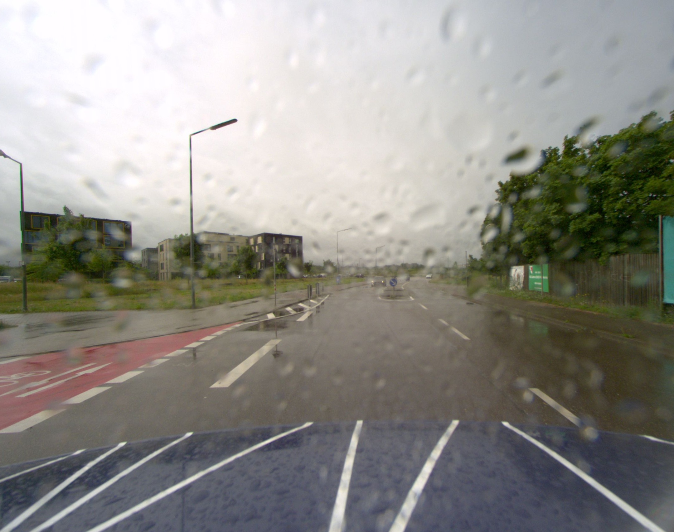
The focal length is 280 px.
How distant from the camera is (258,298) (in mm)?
20525

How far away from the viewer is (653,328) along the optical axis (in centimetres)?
686

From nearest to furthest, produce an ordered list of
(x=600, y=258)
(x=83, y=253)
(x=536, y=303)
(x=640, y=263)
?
(x=640, y=263)
(x=600, y=258)
(x=536, y=303)
(x=83, y=253)

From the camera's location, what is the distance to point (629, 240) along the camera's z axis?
9.05 metres

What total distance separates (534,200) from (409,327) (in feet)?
30.7

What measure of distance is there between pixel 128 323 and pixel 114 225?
266 ft

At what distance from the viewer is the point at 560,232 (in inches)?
451

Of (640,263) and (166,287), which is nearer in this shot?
(640,263)

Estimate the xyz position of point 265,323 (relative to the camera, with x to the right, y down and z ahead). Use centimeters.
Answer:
(-248, 210, 1034)

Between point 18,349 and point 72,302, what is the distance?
641 inches

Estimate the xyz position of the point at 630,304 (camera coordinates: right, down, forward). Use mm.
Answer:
(9725, 1269, 8525)

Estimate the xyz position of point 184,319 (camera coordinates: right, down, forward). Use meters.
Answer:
(-5.90, 2.14, 11.66)

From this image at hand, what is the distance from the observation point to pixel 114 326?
10.4 m

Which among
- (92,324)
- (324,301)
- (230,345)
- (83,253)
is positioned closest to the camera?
(230,345)

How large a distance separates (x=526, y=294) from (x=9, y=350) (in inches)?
767

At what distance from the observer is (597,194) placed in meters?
10.1

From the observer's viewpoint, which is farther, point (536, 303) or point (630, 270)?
point (536, 303)

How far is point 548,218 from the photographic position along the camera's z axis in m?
11.2

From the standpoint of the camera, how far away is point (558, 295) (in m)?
13.1

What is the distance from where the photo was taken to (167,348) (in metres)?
7.27

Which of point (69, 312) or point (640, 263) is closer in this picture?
point (640, 263)

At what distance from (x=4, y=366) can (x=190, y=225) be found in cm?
874

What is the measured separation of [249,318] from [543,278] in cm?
1397
